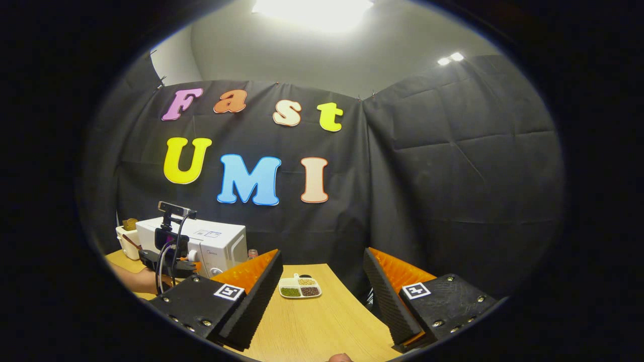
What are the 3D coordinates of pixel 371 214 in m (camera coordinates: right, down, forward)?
(0.271, 0.187, 0.842)

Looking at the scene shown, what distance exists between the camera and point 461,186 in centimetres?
42.2

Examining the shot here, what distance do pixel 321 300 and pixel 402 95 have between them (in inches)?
45.24

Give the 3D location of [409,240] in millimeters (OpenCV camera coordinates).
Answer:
(415, 304, 644)

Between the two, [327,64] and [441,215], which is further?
[327,64]

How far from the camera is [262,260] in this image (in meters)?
0.118

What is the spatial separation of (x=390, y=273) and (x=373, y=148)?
91.8cm

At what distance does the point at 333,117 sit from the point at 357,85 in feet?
2.277

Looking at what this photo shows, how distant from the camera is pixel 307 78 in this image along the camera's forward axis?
4.024 feet

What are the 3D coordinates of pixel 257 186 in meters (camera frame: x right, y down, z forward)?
(-0.344, 0.011, 0.813)

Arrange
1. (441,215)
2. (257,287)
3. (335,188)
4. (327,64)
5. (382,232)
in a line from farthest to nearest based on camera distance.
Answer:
(327,64) → (335,188) → (382,232) → (441,215) → (257,287)

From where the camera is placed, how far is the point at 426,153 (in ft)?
1.829

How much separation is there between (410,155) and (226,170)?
3.051ft

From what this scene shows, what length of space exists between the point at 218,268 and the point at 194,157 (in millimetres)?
726

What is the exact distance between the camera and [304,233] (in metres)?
0.851

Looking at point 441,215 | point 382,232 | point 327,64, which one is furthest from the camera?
point 327,64

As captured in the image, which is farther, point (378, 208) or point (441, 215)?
point (378, 208)

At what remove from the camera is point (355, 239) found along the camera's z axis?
0.911 metres

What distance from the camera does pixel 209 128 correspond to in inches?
29.28

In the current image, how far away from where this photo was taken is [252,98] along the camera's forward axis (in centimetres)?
85.2

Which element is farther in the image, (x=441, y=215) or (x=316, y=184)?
(x=316, y=184)

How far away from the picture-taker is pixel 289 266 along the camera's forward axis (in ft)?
2.396

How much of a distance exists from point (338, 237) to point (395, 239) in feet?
1.111
